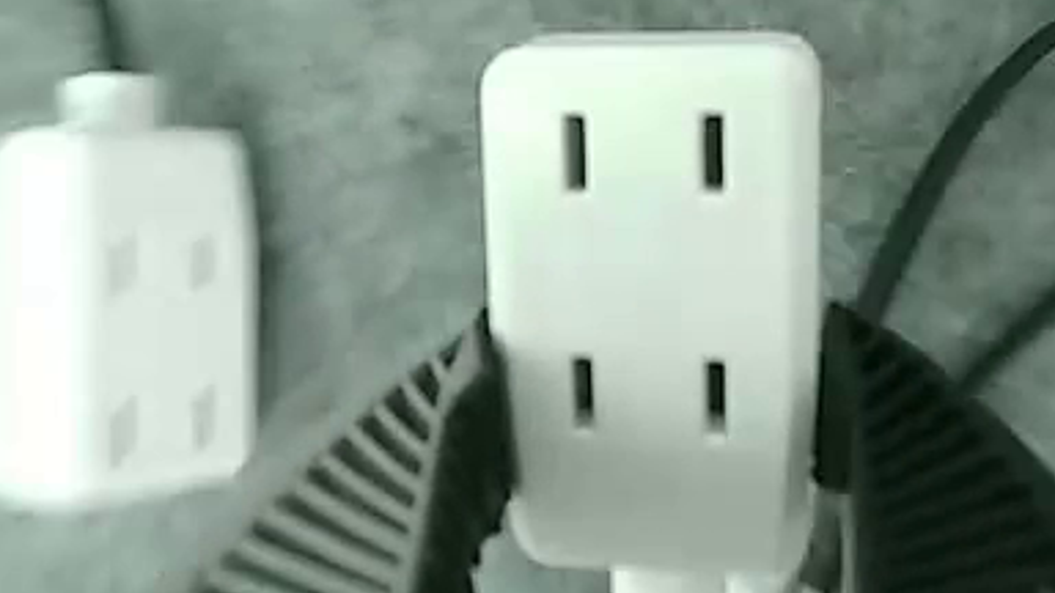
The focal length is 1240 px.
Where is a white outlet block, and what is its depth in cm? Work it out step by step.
Position in the image: (649, 259)
Edge pixels: (650, 34), (656, 572)
Size in pixels = √((656 − 650)² + (572 − 34)²) = 538 px
True size ≈ 5.2 cm
Depth = focal length × true size ÷ size in pixels = 1240 × 5.2 ÷ 538 = 12.0 cm
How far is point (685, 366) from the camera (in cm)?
11.5
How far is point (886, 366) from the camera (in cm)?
11.8
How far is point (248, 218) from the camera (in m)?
0.176
